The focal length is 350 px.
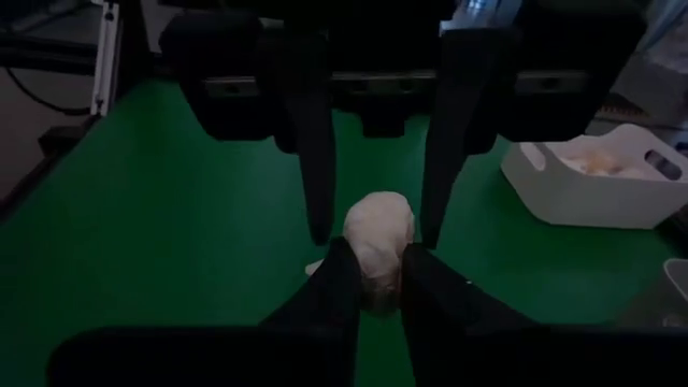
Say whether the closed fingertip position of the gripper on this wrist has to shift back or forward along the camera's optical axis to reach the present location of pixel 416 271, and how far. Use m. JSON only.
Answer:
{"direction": "back", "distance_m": 0.026}

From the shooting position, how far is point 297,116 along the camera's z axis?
13.0 cm

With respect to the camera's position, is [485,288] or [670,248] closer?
[485,288]

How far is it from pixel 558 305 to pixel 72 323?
40.2 cm

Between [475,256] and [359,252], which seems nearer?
[359,252]

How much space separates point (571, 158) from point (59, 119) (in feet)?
2.284

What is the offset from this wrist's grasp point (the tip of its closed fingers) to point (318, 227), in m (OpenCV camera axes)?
(-0.021, -0.007, 0.017)

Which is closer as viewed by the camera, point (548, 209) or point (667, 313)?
point (667, 313)

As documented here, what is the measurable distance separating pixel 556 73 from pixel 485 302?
11.8 cm

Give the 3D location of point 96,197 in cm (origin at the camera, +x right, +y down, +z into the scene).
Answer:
(-24.3, 0.1, 33.5)

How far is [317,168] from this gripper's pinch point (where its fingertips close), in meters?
0.040

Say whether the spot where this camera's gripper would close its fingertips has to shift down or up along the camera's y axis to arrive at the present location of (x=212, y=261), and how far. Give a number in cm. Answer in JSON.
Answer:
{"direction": "down", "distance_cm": 3.9}

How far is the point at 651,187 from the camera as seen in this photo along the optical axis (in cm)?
38.4

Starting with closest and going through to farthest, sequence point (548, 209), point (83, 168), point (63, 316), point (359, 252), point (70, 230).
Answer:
point (359, 252)
point (63, 316)
point (70, 230)
point (83, 168)
point (548, 209)

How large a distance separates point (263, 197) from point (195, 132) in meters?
0.150

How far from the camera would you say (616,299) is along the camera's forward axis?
1.126 ft

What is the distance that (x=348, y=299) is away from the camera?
0.225 feet

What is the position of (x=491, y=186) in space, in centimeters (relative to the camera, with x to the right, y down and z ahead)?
(19.1, -1.2, 46.0)

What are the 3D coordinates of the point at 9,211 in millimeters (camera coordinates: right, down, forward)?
(-302, 14, 310)

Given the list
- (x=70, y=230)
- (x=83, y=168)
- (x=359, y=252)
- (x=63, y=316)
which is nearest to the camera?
(x=359, y=252)

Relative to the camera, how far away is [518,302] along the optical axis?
1.056 ft

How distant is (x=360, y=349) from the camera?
10.40 inches

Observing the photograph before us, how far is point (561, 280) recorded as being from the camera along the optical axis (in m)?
0.352

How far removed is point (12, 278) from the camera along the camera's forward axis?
26.2 cm

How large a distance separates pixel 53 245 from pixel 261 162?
0.689 feet

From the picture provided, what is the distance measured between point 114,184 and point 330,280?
36.2 cm

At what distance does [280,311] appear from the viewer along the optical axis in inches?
2.52
